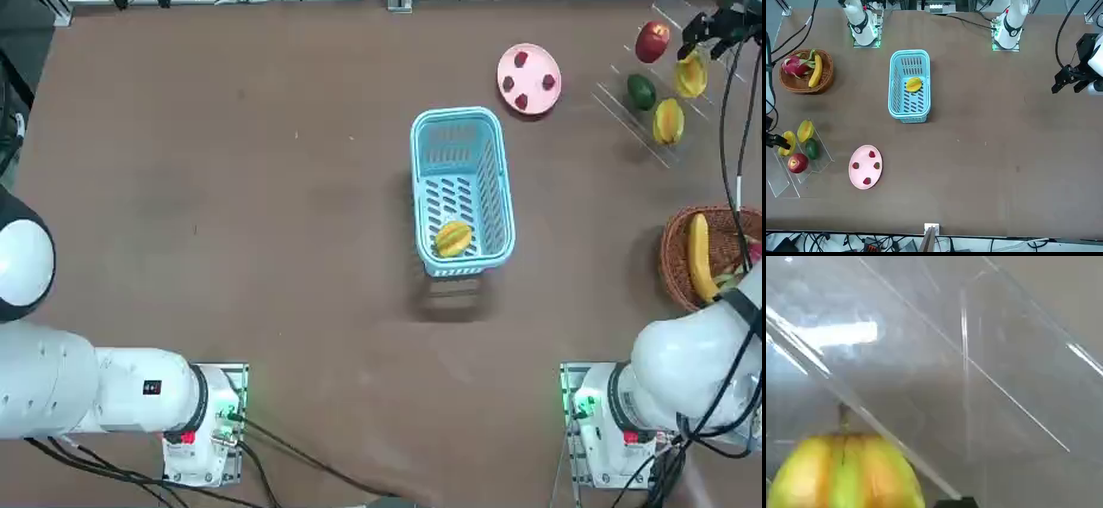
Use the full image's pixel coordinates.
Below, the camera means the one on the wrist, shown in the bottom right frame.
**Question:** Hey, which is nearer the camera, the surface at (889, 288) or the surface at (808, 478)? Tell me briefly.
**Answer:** Looks like the surface at (808, 478).

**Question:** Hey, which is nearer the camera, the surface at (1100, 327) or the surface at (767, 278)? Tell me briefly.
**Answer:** Looks like the surface at (767, 278).

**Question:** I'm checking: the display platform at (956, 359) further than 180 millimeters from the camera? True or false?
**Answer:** true

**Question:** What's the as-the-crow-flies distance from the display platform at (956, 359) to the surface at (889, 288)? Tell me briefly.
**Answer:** approx 71 millimeters

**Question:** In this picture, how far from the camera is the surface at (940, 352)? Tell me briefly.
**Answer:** About 311 millimeters from the camera.

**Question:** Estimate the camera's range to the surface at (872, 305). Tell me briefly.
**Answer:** Maybe 300 millimeters.

